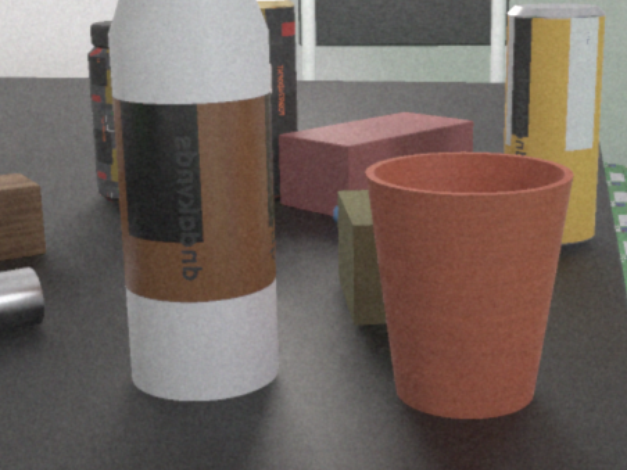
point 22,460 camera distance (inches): 14.7
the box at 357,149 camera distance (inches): 26.6
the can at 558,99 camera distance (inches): 23.0
